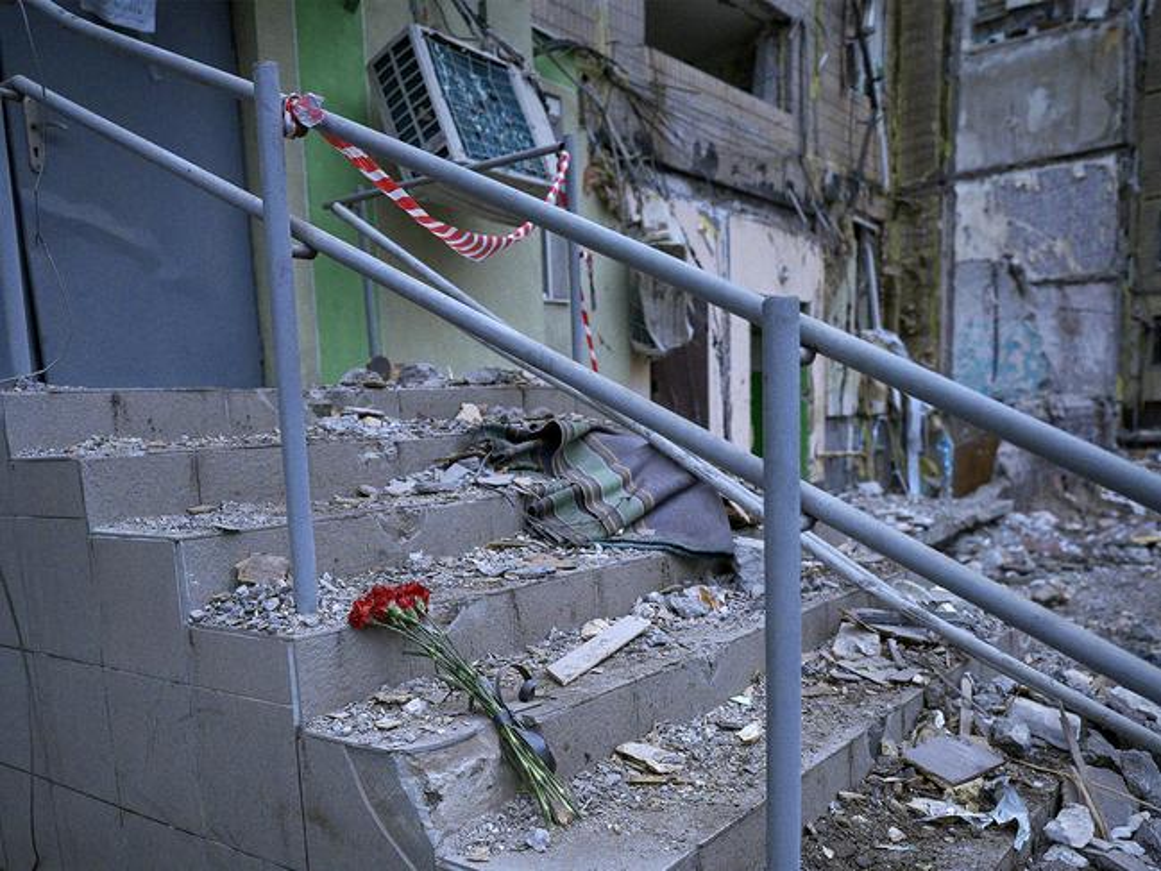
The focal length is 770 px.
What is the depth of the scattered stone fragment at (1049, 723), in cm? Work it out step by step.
Endpoints: (1007, 709), (1079, 735)
Physical span ≈ 21.8 cm
Apparent span = √((1079 - 1007)² + (735 - 709)²) = 77 px
Distance from the camera = focal length · physical span / apparent span = 770 · 21.8 / 77 = 218.0 cm
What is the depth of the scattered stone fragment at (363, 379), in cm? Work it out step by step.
Endpoints: (338, 380), (387, 382)
Physical span ≈ 21.8 cm
Apparent span = √((387 - 338)² + (382 - 380)²) = 49 px
Distance from the camera = focal length · physical span / apparent span = 770 · 21.8 / 49 = 342.6 cm
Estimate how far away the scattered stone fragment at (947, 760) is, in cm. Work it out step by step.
Endpoints: (903, 752), (996, 769)
Physical span ≈ 24.2 cm
Apparent span = √((996 - 903)² + (769 - 752)²) = 95 px
Distance from the camera = focal length · physical span / apparent span = 770 · 24.2 / 95 = 196.1 cm
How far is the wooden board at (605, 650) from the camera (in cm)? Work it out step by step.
Endpoints: (551, 679), (643, 617)
Physical span ≈ 27.5 cm
Apparent span = √((643 - 551)² + (679 - 617)²) = 111 px
Distance from the camera = focal length · physical span / apparent span = 770 · 27.5 / 111 = 190.8 cm
